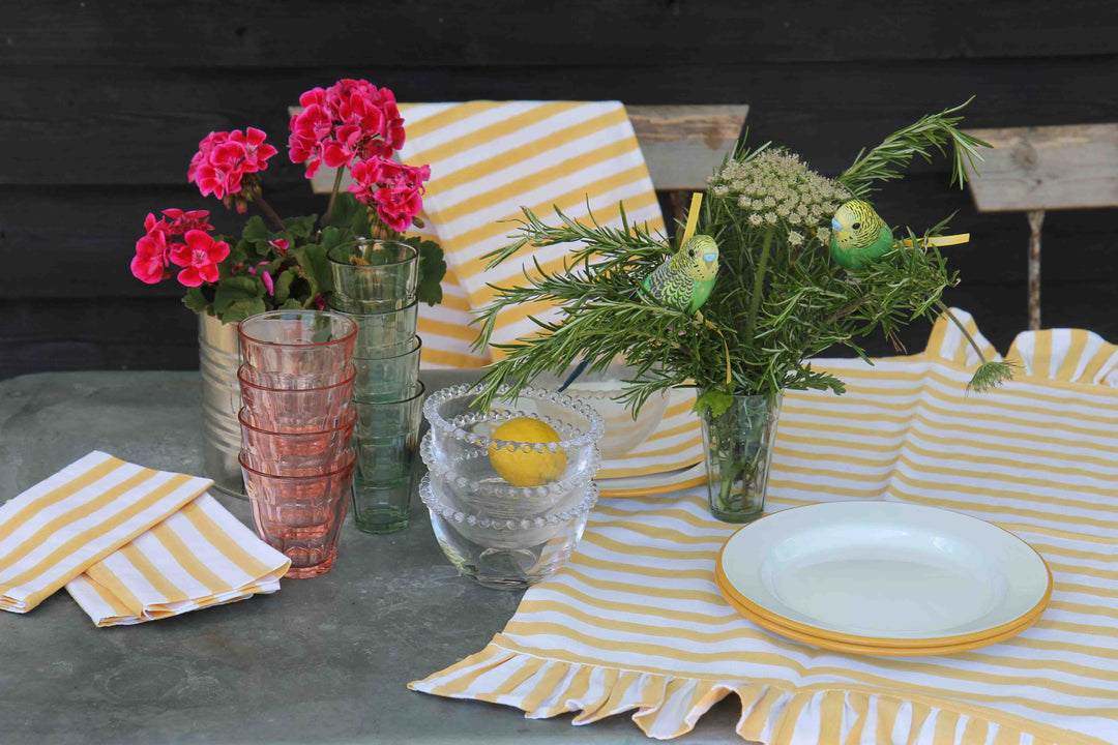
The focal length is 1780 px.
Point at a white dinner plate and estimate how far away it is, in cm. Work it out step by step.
Pixel: (884, 573)
Endpoints: (718, 562), (1050, 585)
Apparent span = √((1050 − 718)² + (585 − 562)²) = 333 px
Actual span ≈ 25.5 cm
Depth = focal length × actual span / apparent span = 1780 × 25.5 / 333 = 136.3 cm
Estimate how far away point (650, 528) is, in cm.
145.9
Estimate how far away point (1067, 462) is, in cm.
158.6
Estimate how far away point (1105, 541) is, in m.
1.436
